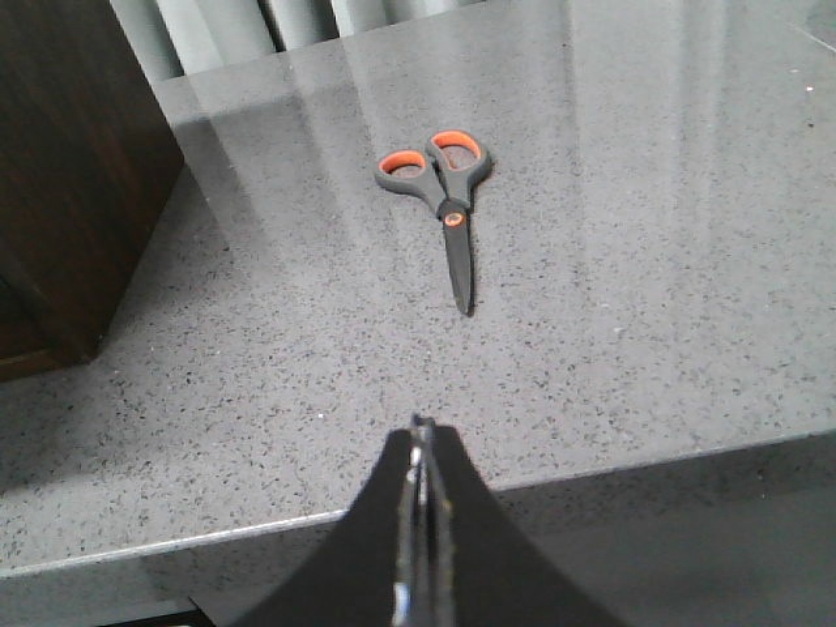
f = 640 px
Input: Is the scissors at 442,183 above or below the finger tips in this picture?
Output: The scissors at 442,183 appears above the finger tips in the picture.
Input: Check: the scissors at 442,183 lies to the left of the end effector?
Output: No
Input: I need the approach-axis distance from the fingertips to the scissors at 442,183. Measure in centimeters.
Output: Around 33.2 cm to go.
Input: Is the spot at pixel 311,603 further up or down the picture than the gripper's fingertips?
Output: In the picture, the spot at pixel 311,603 appears further down.
